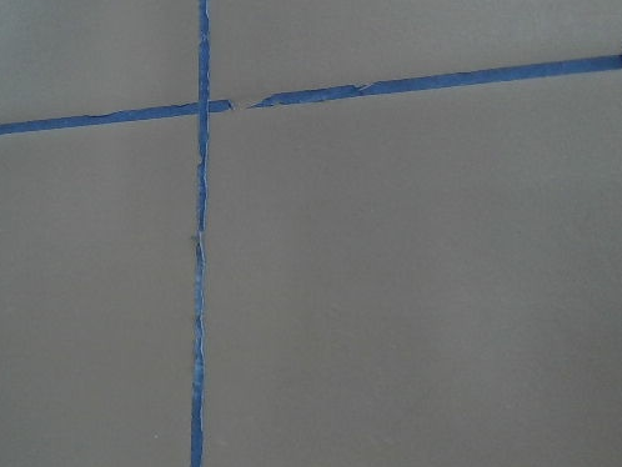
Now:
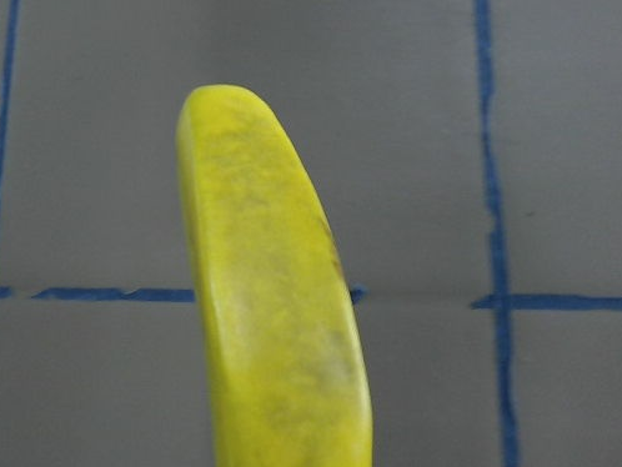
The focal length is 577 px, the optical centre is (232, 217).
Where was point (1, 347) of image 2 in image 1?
[226, 158]
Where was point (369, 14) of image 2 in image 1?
out of view
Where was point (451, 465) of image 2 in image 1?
out of view
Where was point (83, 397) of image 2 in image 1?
[323, 194]
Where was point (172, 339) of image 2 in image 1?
[420, 126]
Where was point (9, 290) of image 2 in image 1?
[228, 102]
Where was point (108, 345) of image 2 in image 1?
[346, 141]
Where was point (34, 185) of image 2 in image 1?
out of view
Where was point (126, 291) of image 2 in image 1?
[362, 86]
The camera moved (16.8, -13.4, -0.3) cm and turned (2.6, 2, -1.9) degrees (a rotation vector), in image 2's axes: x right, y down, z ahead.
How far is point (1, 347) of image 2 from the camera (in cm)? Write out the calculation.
In image 1: (226, 158)
Lens distortion: small
Corrected for the turn = (226, 158) rotated by (-2.6, -2, 1.9) degrees = (207, 184)
Parallax in x = 207 − 1 = 206 px
Pixels from centre = 207 − 232 = -25 px
Depth = (focal length × move right − pixels from centre × move ahead) / parallax = (577 × 16.8 − (-25) × (-0.3)) / 206 = (9693.6 − 7.5) / 206 = 9686.1 / 206 = 47.0 cm
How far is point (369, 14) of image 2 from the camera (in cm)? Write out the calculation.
In image 1: out of view, so can't triangulate
Depth by eye ≈ 43.3 cm
